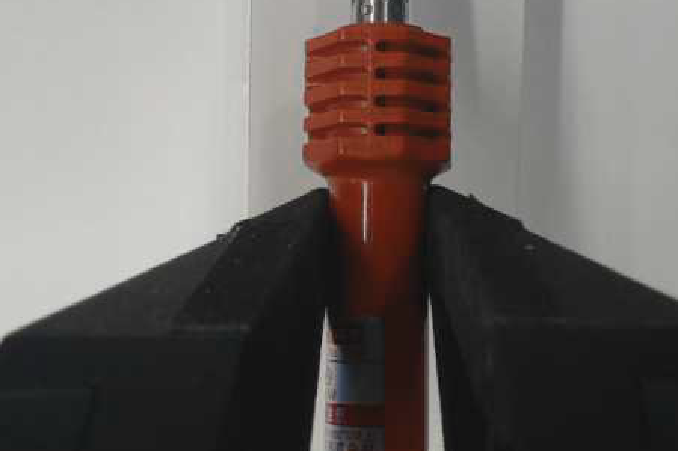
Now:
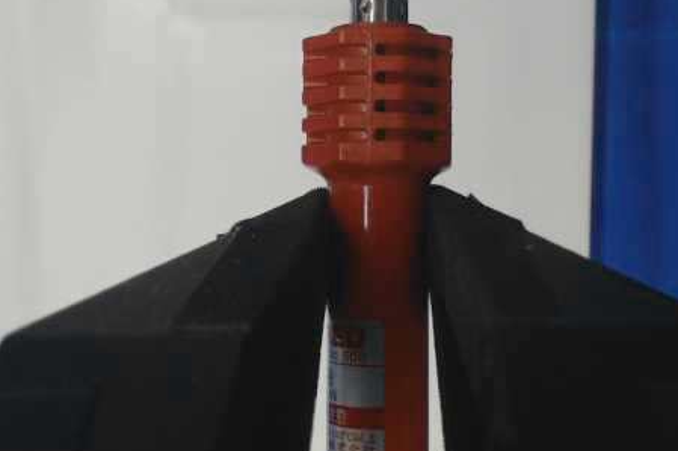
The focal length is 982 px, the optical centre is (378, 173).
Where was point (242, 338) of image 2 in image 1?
on the gripper
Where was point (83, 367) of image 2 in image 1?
on the gripper
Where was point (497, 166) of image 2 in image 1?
out of view
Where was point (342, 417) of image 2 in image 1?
moved
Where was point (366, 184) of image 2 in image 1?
moved
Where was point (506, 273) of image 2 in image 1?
on the gripper
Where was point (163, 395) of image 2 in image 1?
on the gripper
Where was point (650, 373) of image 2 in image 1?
on the gripper
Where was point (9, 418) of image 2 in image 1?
on the gripper
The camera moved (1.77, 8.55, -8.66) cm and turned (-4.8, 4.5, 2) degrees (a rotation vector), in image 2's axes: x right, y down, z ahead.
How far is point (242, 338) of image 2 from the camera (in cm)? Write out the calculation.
Same point in image 1: it moves with the camera, so can't triangulate
Estimated depth ≈ 8.0 cm
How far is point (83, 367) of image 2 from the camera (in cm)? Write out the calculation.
Same point in image 1: it moves with the camera, so can't triangulate
Estimated depth ≈ 7.7 cm
